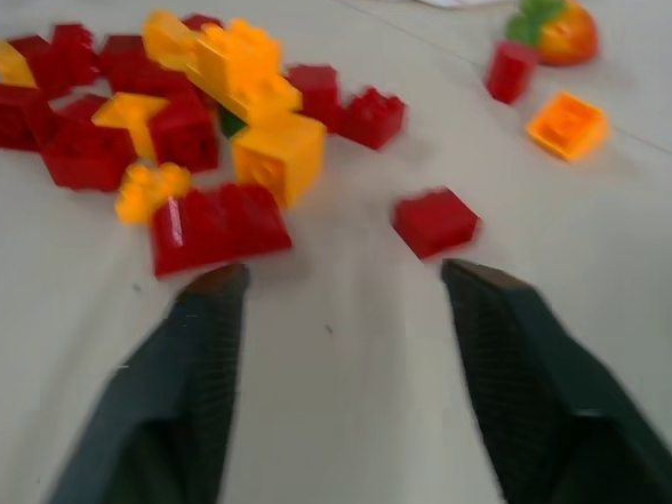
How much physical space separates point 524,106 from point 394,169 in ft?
0.412

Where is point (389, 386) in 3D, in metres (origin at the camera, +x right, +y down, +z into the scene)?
(0.020, 0.050, 0.168)

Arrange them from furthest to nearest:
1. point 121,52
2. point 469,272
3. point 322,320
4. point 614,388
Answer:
point 121,52 → point 322,320 → point 469,272 → point 614,388

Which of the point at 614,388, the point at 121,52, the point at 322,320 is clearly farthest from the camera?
the point at 121,52

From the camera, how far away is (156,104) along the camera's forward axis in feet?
0.750

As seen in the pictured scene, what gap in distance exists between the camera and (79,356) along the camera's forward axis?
167mm

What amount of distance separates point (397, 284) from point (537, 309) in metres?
0.130

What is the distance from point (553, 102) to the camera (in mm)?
277

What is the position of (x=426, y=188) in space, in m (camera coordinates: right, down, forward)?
(0.050, -0.035, 0.249)

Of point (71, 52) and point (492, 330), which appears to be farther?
point (71, 52)

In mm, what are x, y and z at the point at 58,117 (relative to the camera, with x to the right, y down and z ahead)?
(-143, -70, 227)

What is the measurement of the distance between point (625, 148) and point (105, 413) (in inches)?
13.04

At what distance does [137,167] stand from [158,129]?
0.069 ft

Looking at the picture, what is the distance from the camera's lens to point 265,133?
21.4 centimetres

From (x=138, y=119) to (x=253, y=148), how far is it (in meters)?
0.066

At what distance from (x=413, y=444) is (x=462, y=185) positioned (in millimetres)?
148

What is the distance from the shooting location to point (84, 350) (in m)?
0.169

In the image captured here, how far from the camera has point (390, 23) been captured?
0.389m

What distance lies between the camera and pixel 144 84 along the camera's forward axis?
0.238m

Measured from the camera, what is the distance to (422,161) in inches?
10.38

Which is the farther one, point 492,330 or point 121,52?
point 121,52

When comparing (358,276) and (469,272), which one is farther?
(358,276)

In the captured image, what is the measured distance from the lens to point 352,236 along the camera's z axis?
22.1 centimetres
